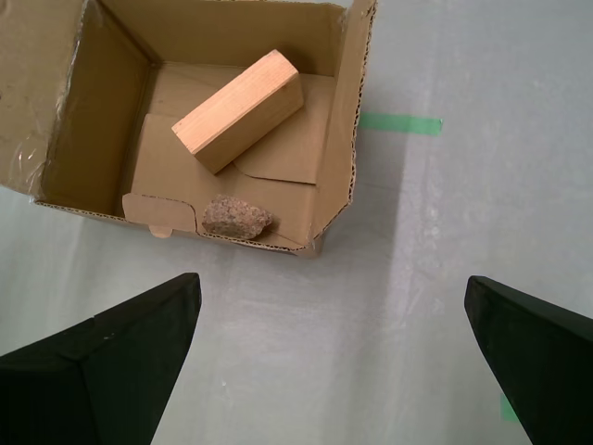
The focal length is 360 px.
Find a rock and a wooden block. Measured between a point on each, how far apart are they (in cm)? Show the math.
Rock: at (229, 217), depth ≈ 35.4 cm
Wooden block: at (237, 116), depth ≈ 33.1 cm
Offset across the image ≈ 9.3 cm
Depth offset = 35.4 − 33.1 = 2.3 cm
Distance = √(offset across the image² + depth offset²) = √(9.3² + 2.3²) = 9.6 cm
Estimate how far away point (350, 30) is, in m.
0.256
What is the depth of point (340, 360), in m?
0.346
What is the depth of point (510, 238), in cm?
35.0
